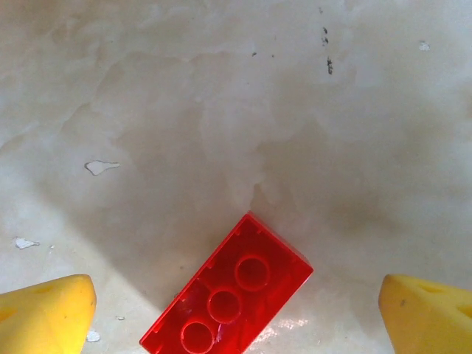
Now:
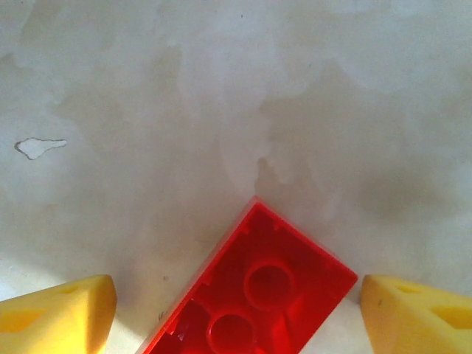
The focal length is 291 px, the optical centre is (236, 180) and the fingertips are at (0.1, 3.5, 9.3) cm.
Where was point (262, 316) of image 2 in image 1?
[246, 294]
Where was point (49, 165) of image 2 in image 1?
[106, 180]
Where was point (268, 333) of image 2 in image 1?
[249, 306]
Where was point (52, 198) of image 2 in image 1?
[106, 204]
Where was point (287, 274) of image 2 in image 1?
[265, 265]
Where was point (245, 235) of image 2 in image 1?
[236, 236]
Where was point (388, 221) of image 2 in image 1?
[349, 235]
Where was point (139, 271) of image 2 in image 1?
[162, 261]
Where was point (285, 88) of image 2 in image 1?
[276, 134]
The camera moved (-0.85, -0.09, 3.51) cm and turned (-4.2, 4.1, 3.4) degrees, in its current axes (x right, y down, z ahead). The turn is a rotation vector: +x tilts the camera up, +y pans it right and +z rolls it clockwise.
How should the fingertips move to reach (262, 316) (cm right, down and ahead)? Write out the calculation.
Match in image 1: (246, 294)
Lens distortion: small
Corrected for the turn = (246, 294) rotated by (4.2, -4.1, -3.4) degrees = (231, 270)
Shift in y = 270 − 316 = -46 px
Pixels from centre = 270 − 180 = 90 px
Depth = (focal length × move down − pixels from centre × move ahead) ÷ shift = (291 × (-0.09) − 90 × 3.51) ÷ (-46) = (-26.19 − 315.9) ÷ (-46) = -342.09 ÷ (-46) = 7.4 cm
Right of the camera = (x − centre x) × depth ÷ focal length = (262 − 236) × 7.4 ÷ 291 = 0.7 cm
Down from the camera = (y − centre y) × depth ÷ focal length = (316 − 180) × 7.4 ÷ 291 = 3.5 cm
From the fingertips = (right, down, depth) − fingertips = (0.7, 3.5, 7.4) − (0.1, 3.5, 9.3) = (0.6, 0.0, -1.9) cm
If I closed now, would that point be between the fingertips? yes
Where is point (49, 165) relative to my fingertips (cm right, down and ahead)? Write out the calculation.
Match in image 1: (106, 180)
Lens distortion: small
Corrected for the turn = (106, 180) rotated by (4.2, -4.1, -3.4) degrees = (79, 167)
Shift in x = 79 − 49 = 30 px
Pixels from centre = 79 − 236 = -157 px
Depth = (focal length × move right − pixels from centre × move ahead) ÷ shift = (291 × (-0.85) − (-157) × 3.51) ÷ 30 = (-247.35 − (-551.07)) ÷ 30 = 303.72 ÷ 30 = 10.1 cm
Right of the camera = (x − centre x) × depth ÷ focal length = (49 − 236) × 10.1 ÷ 291 = -6.5 cm
Down from the camera = (y − centre y) × depth ÷ focal length = (165 − 180) × 10.1 ÷ 291 = -0.5 cm
From the fingertips = (right, down, depth) − fingertips = (-6.5, -0.5, 10.1) − (0.1, 3.5, 9.3) = (-6.6, -4.0, 0.8) cm
If I closed now, would that point be between the fingertips? no
